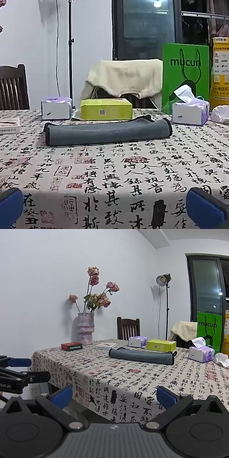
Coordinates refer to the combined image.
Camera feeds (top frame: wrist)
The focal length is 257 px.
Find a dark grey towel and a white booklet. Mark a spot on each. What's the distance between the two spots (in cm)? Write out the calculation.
Dark grey towel: pixel (107, 132), depth ≈ 55.7 cm
White booklet: pixel (3, 126), depth ≈ 65.1 cm
Difference in the image plane ≈ 27.8 cm
Depth difference = 65.1 - 55.7 = 9.4 cm
Distance = sqrt(difference in the image plane^2 + depth difference^2) = sqrt(27.8^2 + 9.4^2) = 29.3 cm
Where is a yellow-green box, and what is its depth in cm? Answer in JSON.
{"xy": [106, 109], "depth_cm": 82.7}
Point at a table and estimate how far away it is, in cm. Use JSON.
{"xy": [141, 173], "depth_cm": 39.3}
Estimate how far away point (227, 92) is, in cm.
91.1
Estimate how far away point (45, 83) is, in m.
2.05
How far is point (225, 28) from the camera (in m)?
2.82
